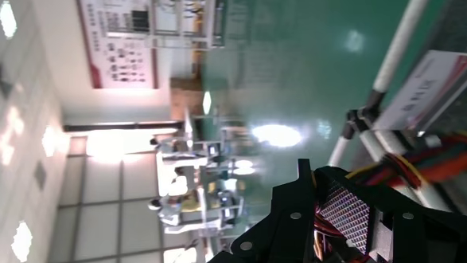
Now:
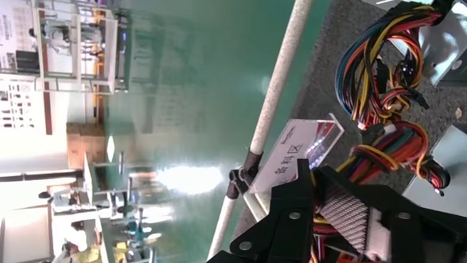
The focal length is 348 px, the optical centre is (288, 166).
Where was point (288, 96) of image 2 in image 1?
[423, 30]
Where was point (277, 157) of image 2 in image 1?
[407, 92]
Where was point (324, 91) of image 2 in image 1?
[464, 23]
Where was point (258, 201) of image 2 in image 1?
[379, 139]
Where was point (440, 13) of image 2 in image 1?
out of view
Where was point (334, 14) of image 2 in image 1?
out of view
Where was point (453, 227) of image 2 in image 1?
on the gripper
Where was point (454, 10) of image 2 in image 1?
out of view
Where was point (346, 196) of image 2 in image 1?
on the gripper
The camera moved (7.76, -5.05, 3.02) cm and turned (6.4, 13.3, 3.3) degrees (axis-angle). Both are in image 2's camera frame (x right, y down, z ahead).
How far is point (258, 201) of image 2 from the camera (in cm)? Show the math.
Match in image 1: (379, 139)
Lens distortion: small
With the camera's turn undone = (379, 139) rotated by (-6.4, -13.3, -3.3) degrees = (296, 176)
Shift in x = 296 − 258 = 38 px
Pixels from centre = 296 − 288 = 8 px
Depth = (focal length × move right − pixels from centre × move ahead) ÷ shift = (348 × 7.76 − 8 × 3.02) ÷ 38 = (2700.48 − 24.16) ÷ 38 = 2676.32 ÷ 38 = 70.4 cm
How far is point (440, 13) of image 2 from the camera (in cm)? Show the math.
Match in image 1: out of view, so can't triangulate
Depth ≈ 29.2 cm
